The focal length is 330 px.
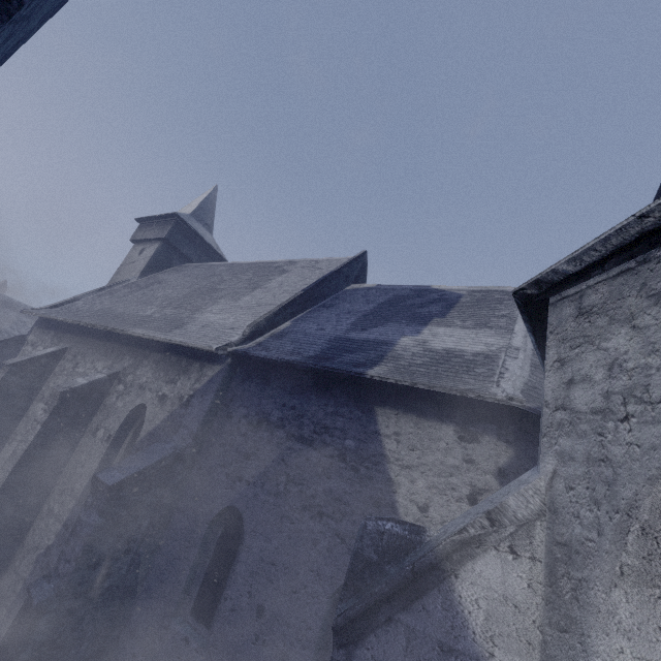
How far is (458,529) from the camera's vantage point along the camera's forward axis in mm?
2188

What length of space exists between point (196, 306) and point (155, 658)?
29.7ft

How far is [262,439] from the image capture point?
23.1ft

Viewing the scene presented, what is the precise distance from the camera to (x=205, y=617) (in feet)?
20.0

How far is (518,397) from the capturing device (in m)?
4.66

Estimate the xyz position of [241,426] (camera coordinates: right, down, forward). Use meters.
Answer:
(-2.02, 2.16, 7.47)

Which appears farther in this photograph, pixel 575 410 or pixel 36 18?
pixel 36 18

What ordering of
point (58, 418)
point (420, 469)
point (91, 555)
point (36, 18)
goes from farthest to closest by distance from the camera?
point (58, 418), point (91, 555), point (420, 469), point (36, 18)

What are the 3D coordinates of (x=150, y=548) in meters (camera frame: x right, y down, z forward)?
(-3.74, 4.53, 6.86)

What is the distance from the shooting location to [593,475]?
187 centimetres

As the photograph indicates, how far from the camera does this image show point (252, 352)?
765cm

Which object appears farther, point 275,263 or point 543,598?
point 275,263

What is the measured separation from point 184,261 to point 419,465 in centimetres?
1969

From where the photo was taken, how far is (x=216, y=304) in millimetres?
11562

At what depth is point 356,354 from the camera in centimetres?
715

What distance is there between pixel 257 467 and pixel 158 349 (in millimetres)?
5161

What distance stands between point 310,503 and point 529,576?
4553 millimetres

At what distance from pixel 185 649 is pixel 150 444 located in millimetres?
4032

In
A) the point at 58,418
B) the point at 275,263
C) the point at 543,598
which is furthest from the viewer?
the point at 275,263

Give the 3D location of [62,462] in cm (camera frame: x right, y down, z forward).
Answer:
(-739, 363, 911)

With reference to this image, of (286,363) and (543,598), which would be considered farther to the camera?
(286,363)

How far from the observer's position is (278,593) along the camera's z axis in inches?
217

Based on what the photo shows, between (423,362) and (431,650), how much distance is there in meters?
4.85
